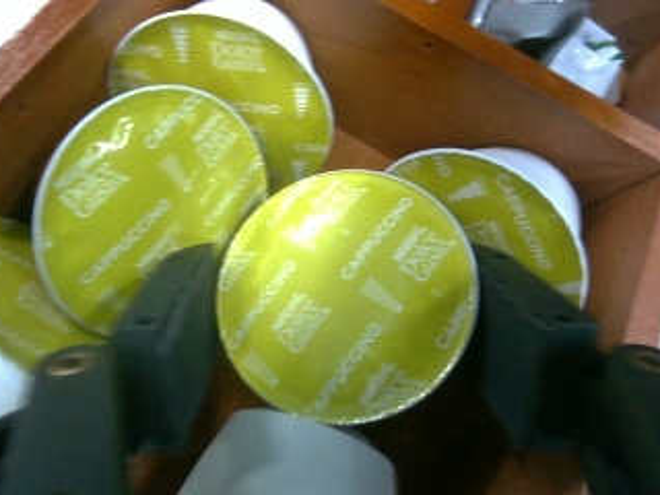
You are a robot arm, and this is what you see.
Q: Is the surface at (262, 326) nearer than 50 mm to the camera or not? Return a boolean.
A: false
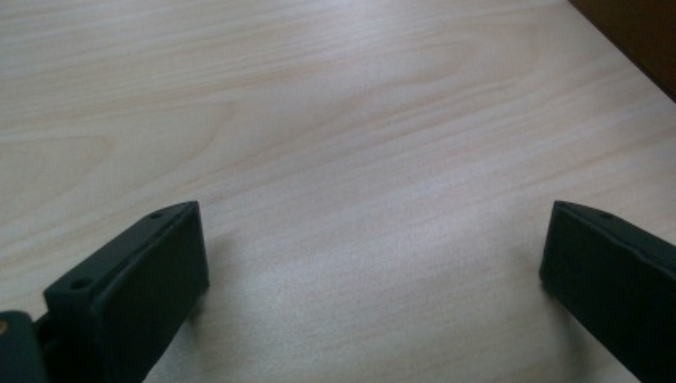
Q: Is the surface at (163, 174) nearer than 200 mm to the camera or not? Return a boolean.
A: true
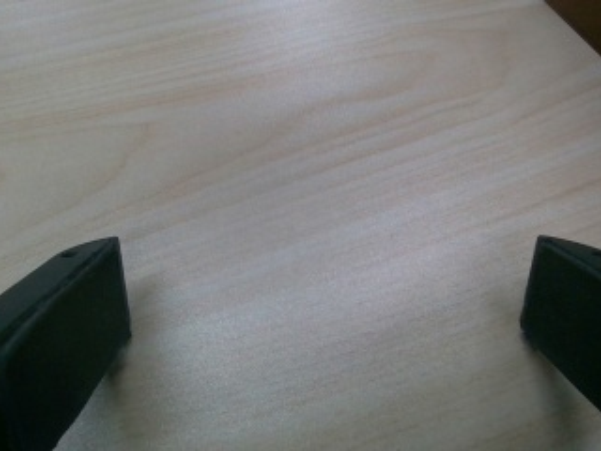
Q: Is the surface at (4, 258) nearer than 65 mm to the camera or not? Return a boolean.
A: false
